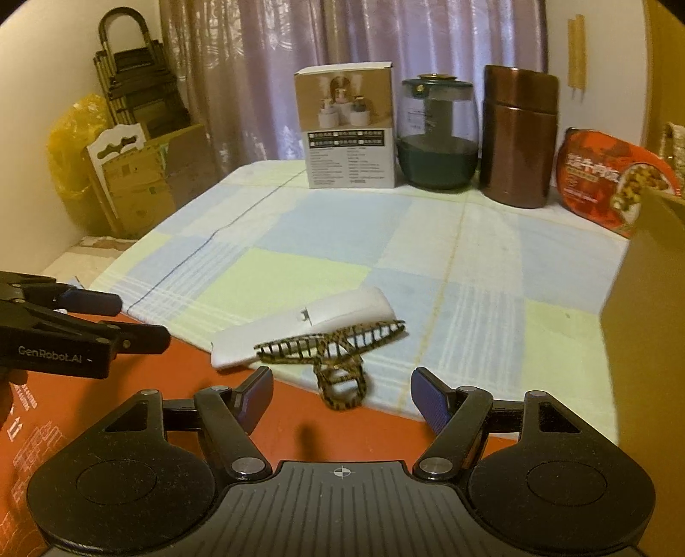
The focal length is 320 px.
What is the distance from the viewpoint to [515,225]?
0.349 meters

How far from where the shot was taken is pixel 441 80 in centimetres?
34.8

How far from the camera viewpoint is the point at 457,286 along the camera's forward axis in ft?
0.907

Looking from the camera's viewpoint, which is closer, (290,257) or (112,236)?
(290,257)

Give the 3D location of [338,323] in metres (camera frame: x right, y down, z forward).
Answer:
(-0.001, 0.020, 0.235)

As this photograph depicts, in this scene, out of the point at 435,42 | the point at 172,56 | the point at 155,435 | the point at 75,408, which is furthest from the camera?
the point at 172,56

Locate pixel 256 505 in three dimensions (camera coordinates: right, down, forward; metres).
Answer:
(-0.015, 0.036, 0.046)

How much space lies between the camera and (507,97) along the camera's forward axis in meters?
0.312

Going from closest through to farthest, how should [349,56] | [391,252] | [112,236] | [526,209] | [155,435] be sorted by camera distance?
1. [155,435]
2. [391,252]
3. [526,209]
4. [349,56]
5. [112,236]

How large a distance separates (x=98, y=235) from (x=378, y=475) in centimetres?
168.2

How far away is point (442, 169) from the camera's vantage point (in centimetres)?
40.7

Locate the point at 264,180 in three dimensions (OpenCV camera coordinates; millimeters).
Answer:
(-135, -207, 535)

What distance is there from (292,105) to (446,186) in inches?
47.57

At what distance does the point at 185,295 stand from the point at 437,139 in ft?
1.210

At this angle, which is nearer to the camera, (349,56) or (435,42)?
(435,42)

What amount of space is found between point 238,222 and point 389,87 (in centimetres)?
27.8

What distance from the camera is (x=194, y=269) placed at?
0.345 m

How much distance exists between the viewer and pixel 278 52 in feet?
3.716

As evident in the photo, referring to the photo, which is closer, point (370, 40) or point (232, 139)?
point (370, 40)

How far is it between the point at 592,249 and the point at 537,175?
12.9 cm

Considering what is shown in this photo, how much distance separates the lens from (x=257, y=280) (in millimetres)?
314

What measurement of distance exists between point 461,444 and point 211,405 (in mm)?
66

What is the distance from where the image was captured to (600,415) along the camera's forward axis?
0.156m
